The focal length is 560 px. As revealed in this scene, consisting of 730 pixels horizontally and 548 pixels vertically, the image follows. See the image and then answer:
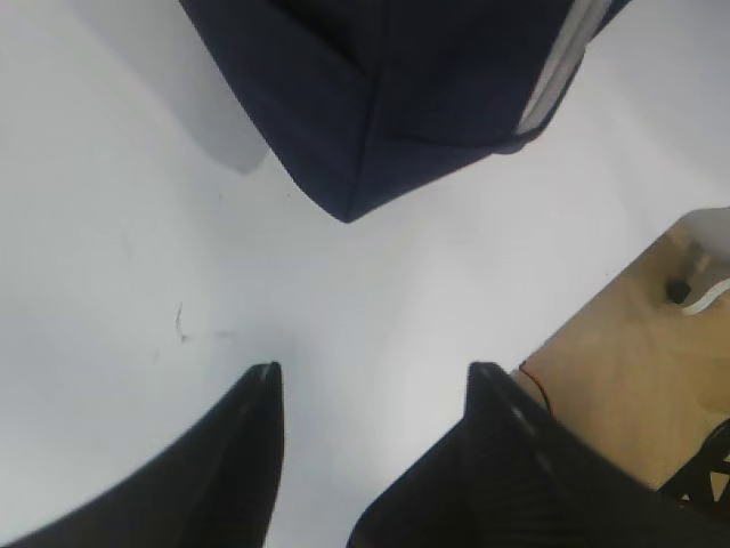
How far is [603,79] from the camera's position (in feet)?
1.29

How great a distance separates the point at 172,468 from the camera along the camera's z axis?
78mm

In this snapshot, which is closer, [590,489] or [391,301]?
[590,489]

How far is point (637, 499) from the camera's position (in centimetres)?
7.1

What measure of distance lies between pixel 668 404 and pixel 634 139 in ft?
4.31

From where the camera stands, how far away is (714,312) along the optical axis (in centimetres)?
149.6

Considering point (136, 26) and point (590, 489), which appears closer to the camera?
point (590, 489)

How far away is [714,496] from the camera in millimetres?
508

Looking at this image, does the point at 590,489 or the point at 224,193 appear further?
the point at 224,193

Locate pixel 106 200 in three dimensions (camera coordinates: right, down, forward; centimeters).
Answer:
(-13.8, -2.9, 30.2)

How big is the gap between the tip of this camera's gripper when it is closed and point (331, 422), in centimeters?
22.3

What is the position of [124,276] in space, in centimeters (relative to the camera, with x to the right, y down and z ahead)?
(-12.9, 1.2, 30.3)

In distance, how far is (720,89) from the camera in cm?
42.4

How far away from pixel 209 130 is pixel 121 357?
0.13m

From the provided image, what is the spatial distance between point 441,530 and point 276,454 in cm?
28.6

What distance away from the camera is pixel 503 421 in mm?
93

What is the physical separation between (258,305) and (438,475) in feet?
0.51

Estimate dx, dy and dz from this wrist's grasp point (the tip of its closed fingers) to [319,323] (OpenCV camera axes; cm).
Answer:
(-2.9, 0.9, 21.2)

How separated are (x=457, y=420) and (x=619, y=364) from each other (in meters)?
1.24

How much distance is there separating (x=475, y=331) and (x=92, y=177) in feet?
0.79

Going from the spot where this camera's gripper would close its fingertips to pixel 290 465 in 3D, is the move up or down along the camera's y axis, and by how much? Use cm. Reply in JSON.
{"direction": "down", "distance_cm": 8.9}

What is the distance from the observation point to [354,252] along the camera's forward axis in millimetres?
340

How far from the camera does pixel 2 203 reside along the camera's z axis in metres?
0.29

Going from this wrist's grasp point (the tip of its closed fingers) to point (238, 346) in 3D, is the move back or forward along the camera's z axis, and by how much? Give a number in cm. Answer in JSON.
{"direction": "forward", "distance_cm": 19.8}

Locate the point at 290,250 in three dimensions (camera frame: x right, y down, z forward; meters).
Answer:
(-0.044, -0.003, 0.329)
